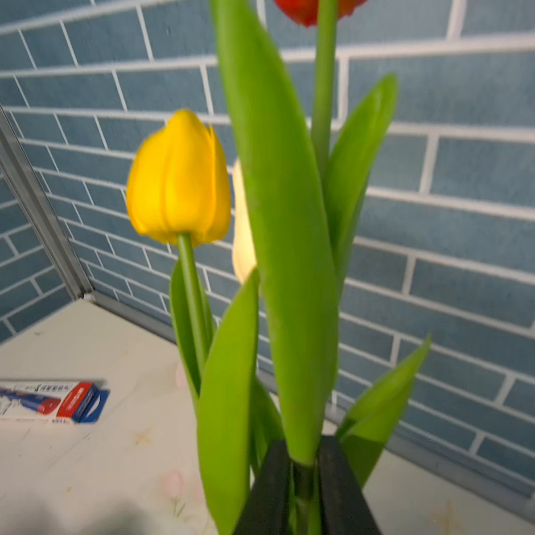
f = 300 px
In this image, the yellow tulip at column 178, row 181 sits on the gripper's left.
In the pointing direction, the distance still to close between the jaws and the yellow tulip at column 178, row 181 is 4.2 centimeters.
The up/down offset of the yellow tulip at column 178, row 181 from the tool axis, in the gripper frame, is 7.0 centimeters up.
